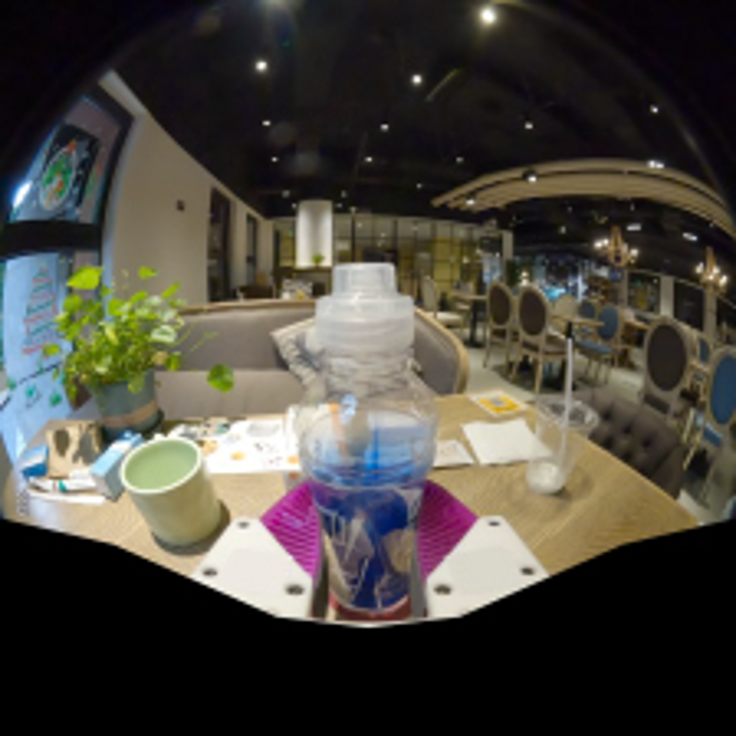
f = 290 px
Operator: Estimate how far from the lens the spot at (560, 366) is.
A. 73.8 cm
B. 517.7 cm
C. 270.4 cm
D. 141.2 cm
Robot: C. 270.4 cm
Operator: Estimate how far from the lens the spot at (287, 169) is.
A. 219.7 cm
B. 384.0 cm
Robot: B. 384.0 cm
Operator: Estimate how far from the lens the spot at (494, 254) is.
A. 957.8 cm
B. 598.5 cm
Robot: B. 598.5 cm
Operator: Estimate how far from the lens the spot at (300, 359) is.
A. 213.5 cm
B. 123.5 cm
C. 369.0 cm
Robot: B. 123.5 cm
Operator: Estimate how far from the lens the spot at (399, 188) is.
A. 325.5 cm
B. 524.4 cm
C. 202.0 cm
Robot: B. 524.4 cm
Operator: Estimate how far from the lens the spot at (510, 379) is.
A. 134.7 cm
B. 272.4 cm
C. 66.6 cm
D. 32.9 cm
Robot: B. 272.4 cm
